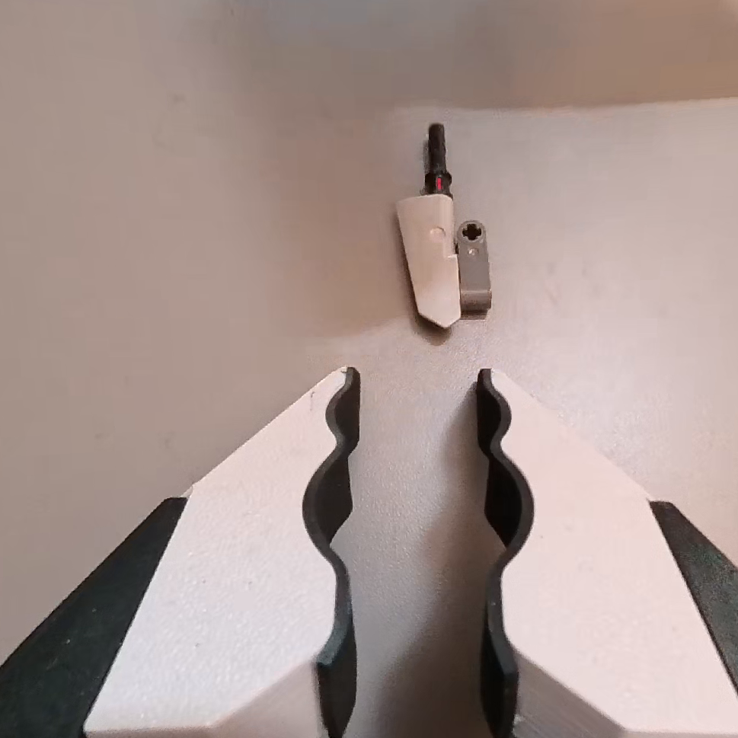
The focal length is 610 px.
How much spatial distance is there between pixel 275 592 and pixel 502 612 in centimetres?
2.9

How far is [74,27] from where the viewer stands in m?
0.204

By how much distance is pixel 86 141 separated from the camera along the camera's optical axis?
18.9 cm

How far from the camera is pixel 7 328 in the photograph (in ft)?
0.553

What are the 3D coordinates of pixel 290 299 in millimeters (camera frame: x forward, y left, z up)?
(167, 20, 17)

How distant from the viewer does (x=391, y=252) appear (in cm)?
17.0

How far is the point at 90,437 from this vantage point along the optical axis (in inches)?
6.14

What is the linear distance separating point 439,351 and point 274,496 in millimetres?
77

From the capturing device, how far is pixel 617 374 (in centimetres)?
15.3

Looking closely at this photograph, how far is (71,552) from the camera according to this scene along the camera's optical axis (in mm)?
146

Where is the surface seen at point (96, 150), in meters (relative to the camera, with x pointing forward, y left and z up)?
(0.188, 0.075, 0.060)

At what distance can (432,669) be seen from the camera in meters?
0.130

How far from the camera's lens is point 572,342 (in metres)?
0.157

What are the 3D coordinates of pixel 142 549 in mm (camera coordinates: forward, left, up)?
(85, 30, -25)
